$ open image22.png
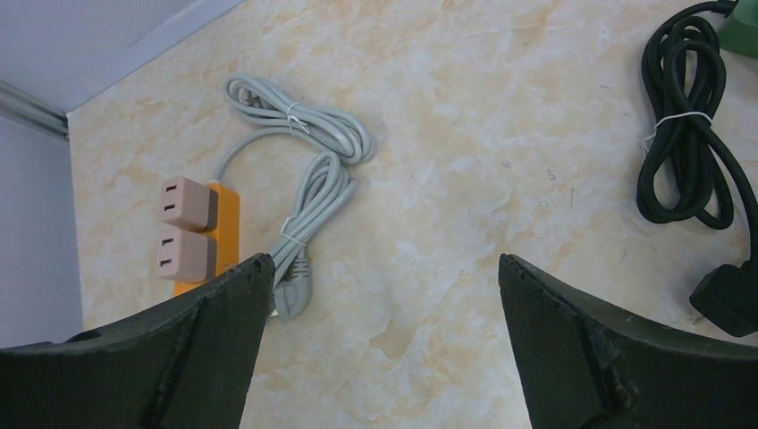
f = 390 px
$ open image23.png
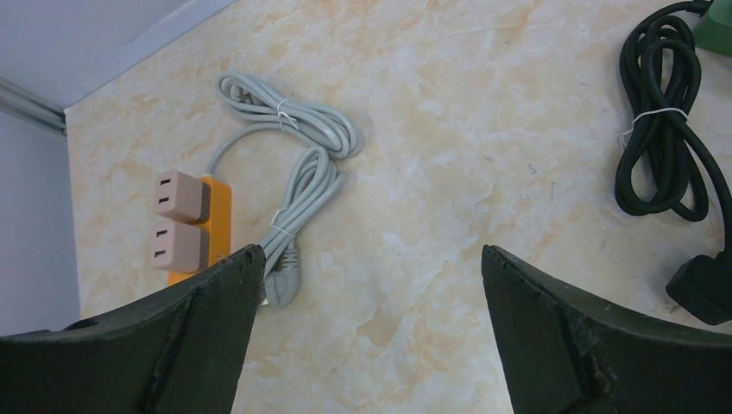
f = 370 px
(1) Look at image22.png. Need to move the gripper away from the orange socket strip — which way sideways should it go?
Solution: right
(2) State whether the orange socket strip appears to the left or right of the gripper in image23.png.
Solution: left
